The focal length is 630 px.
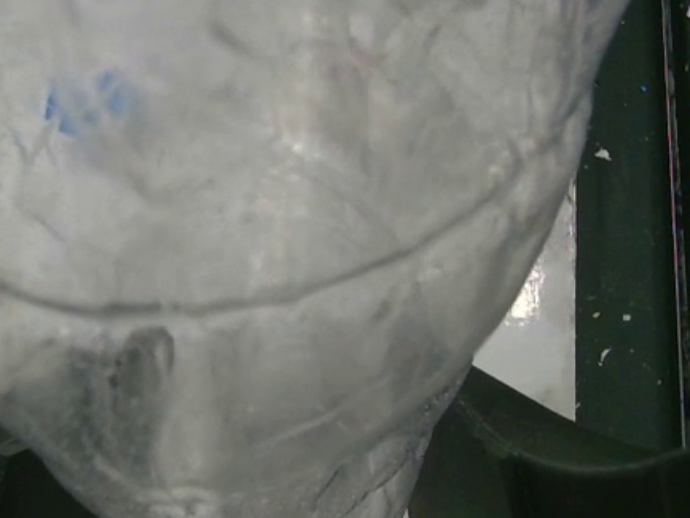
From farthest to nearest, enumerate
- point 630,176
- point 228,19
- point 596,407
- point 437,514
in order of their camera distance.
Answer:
point 228,19, point 630,176, point 596,407, point 437,514

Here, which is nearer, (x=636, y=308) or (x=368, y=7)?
(x=636, y=308)

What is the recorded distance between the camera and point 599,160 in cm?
22.4

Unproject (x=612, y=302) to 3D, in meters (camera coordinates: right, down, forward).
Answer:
(0.087, 0.014, 0.208)

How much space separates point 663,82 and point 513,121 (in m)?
0.057

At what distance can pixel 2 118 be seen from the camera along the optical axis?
236mm

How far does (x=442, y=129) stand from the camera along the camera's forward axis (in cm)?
22.3

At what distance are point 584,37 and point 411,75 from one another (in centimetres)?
7.5

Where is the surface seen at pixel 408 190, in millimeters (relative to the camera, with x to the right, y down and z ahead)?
(22, -24, 216)

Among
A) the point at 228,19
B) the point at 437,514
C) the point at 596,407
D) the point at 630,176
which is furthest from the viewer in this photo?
the point at 228,19

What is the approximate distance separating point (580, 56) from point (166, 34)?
0.540ft

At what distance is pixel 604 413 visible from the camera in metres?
0.198

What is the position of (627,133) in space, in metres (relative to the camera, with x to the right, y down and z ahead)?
(0.100, -0.045, 0.226)

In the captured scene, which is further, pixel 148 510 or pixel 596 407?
pixel 596 407

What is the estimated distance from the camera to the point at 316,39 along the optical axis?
241 mm

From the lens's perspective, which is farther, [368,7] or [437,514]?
[368,7]

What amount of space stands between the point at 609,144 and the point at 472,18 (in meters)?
0.068

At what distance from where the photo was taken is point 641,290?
0.210m

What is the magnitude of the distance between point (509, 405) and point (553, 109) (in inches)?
6.85

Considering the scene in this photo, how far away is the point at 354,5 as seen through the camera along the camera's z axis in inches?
9.58

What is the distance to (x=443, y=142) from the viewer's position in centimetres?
22.1

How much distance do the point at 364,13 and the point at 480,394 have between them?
0.611ft

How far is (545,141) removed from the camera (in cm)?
23.1
